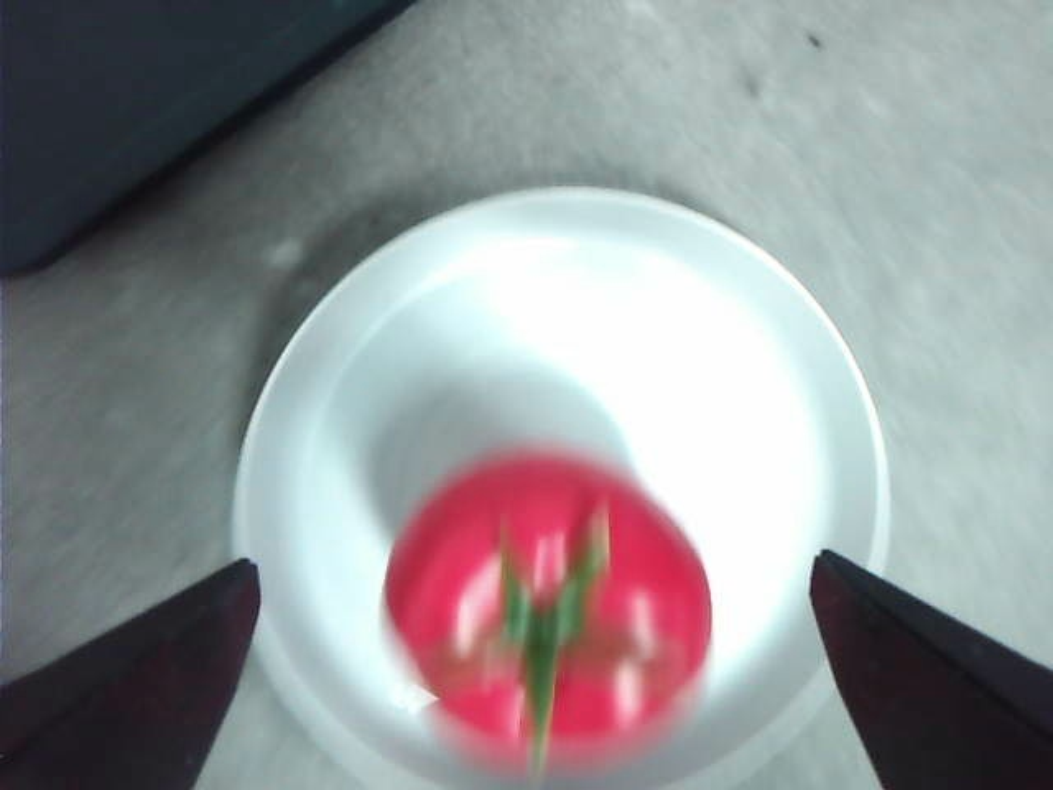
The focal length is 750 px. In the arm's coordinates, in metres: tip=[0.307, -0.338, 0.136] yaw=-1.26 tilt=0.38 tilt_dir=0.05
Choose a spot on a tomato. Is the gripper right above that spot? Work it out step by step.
Tomato: pixel (550, 613)
Spot straight below the gripper: (525, 532)
Gap right in the image ≈ 0.006 m
Gap up in the image ≈ -0.018 m
Image right, in the arm's axes = (cos(yaw), sin(yaw)) = (cos(-1.26), sin(-1.26)) = (0.306, -0.952)
Image up, in the arm's axes = (-sin(yaw), cos(yaw)) = (0.952, 0.306)
Move = gap right × image right + gap up × image up = 0.006 × (0.306, -0.952) + (-0.018) × (0.952, 0.306) = (-0.015, -0.011) m
Target = tip + move = (0.307, -0.338) + (-0.015, -0.011) = (0.292, -0.349) m
Length of the move = √((-0.015)² + (-0.011)²) = 0.019 m
Lined up (within 0.02 m)? 0.019 < 0.02, so yes
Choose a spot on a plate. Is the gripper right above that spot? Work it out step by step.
Plate: pixel (657, 346)
Spot straight below the gripper: (525, 532)
Gap right in the image ≈ 0.045 m
Gap up in the image ≈ 0.044 m
Image right, in the arm's axes = (cos(yaw), sin(yaw)) = (cos(-1.26), sin(-1.26)) = (0.306, -0.952)
Image up, in the arm's axes = (-sin(yaw), cos(yaw)) = (0.952, 0.306)
Move = gap right × image right + gap up × image up = 0.045 × (0.306, -0.952) + 0.044 × (0.952, 0.306) = (0.056, -0.029) m
Target = tip + move = (0.307, -0.338) + (0.056, -0.029) = (0.363, -0.367) m
Length of the move = √(0.056² + (-0.029)²) = 0.063 m
Lined up (within 0.02 m)? 0.063 ≥ 0.02, so no
